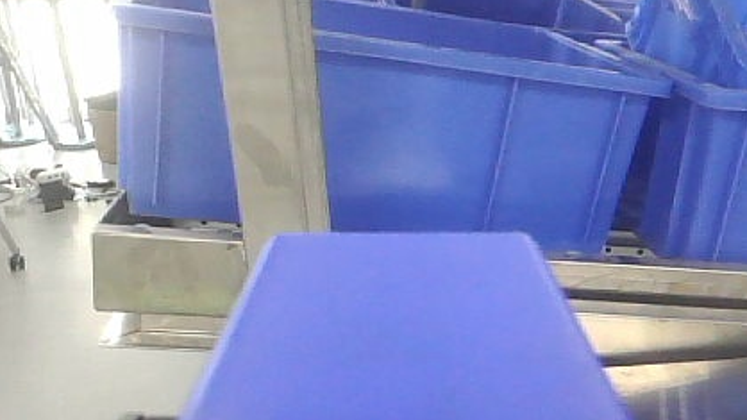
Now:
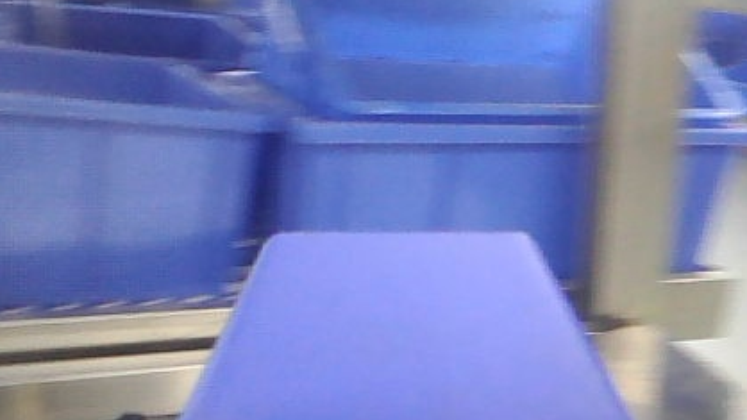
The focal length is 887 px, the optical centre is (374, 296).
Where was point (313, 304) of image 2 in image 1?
moved
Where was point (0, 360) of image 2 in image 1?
hidden
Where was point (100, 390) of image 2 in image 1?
hidden
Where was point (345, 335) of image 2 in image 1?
moved
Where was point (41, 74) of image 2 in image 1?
[436, 36]
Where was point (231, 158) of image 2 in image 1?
[622, 118]
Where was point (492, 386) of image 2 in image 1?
moved
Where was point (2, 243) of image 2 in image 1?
[414, 181]
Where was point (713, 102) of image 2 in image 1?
out of view
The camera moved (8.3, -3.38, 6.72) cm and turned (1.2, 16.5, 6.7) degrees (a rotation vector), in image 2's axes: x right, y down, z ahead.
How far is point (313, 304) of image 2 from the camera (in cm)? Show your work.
Same point in image 1: it moved, so can't triangulate
Depth ≈ 10.9 cm
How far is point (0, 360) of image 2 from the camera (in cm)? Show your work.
Same point in image 1: hidden, so can't triangulate
Depth ≈ 61.2 cm
